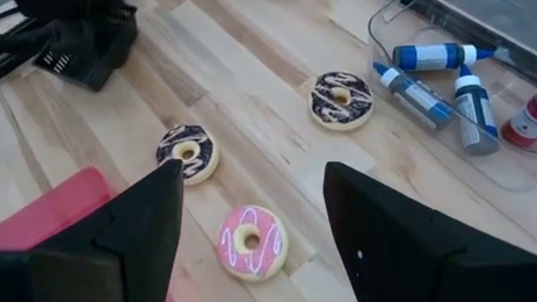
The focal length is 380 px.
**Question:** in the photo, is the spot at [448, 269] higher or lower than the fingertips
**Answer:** Lower

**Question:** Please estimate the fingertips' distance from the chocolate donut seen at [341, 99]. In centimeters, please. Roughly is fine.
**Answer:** Approximately 42 cm

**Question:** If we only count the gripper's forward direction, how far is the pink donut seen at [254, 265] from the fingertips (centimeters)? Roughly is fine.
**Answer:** Approximately 23 cm

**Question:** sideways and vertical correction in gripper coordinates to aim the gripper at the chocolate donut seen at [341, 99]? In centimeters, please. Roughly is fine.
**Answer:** Right by 15 cm and down by 10 cm

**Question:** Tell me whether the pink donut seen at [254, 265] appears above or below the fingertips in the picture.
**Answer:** Below

